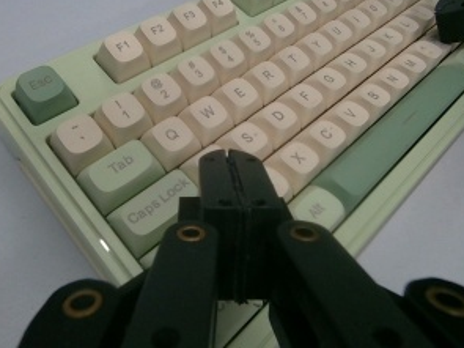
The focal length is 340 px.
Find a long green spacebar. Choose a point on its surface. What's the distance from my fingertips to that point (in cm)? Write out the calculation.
Where the fingertips would meet: at (219, 182), depth ≈ 11.4 cm
Long green spacebar: at (343, 183), depth ≈ 13.1 cm
Forward = object depth − fingertip depth = 13.1 − 11.4 = 1.7 cm
Right of the fingertips ≈ 4.9 cm
Down from the fingertips ≈ 0.2 cm
Straight-line distance = √(forward² + right² + down²) = √(1.7² + 4.9² + 0.2²) = 5.2 cm
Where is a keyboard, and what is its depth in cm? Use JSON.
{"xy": [294, 70], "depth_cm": 16.1}
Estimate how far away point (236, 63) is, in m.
0.155
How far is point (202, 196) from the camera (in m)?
0.081
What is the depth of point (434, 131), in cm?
15.8
